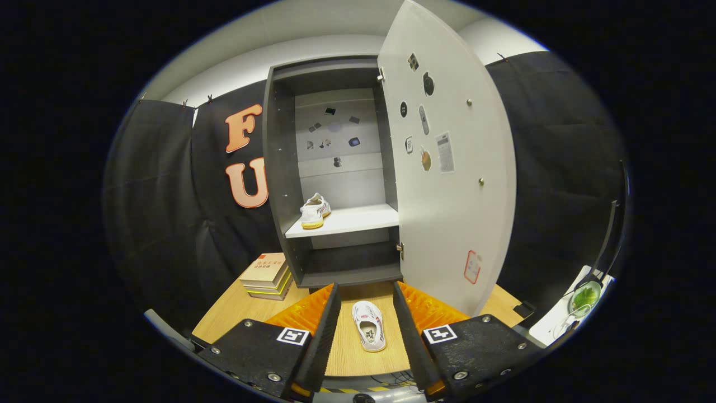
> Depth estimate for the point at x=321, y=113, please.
~25.7in
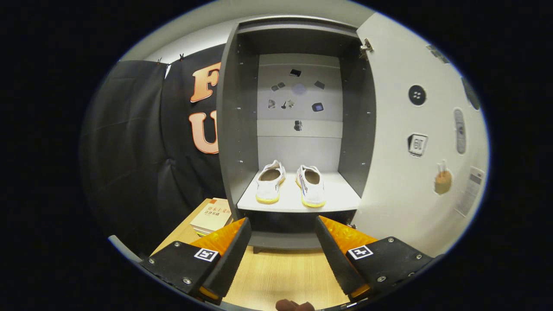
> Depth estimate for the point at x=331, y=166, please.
~22.8in
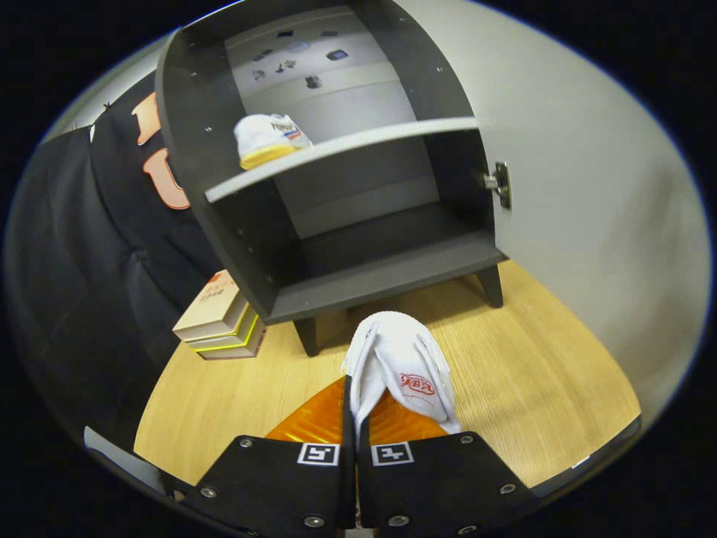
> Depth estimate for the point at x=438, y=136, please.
~14.0in
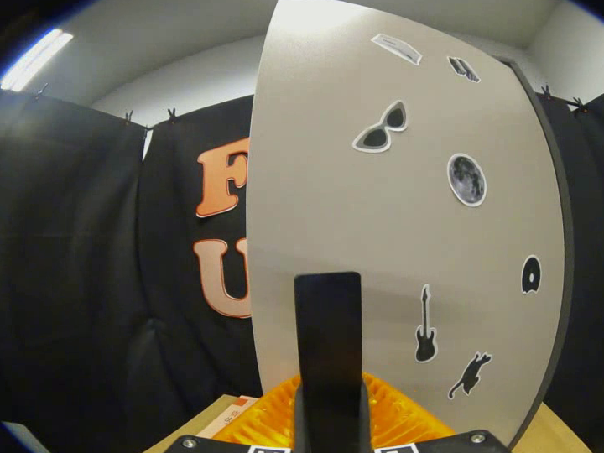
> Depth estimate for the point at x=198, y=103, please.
~39.7in
